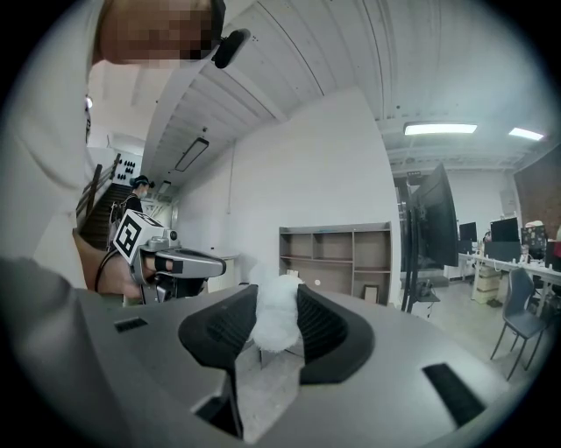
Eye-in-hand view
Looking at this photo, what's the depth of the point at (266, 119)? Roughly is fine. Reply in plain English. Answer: Estimated at 6 feet.
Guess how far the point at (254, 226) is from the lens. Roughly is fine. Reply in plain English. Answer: About 5 feet from the camera.
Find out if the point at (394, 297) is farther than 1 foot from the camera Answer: yes
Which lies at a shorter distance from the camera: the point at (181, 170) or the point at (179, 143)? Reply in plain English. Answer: The point at (179, 143) is nearer the lens.
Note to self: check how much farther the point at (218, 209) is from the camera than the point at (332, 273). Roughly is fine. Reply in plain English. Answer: The point at (218, 209) is 3 feet farther back.
